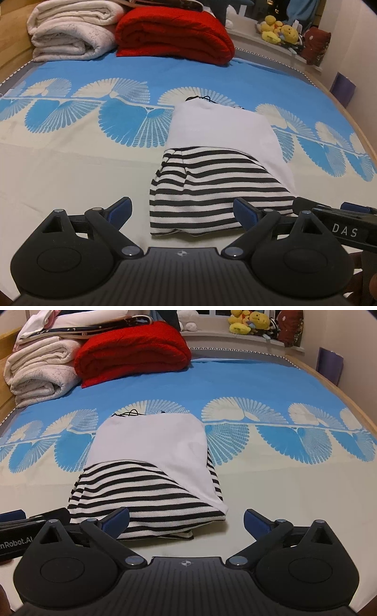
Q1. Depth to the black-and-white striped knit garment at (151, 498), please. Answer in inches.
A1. 9.7in or so.

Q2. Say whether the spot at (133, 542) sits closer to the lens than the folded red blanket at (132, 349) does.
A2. yes

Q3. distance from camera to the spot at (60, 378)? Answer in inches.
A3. I'd estimate 25.3in.

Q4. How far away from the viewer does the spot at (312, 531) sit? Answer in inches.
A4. Depth: 2.6in.

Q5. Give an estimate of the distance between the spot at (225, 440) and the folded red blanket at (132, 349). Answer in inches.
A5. I get 24.2in.

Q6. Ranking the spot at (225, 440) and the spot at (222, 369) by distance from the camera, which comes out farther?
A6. The spot at (222, 369) is further.

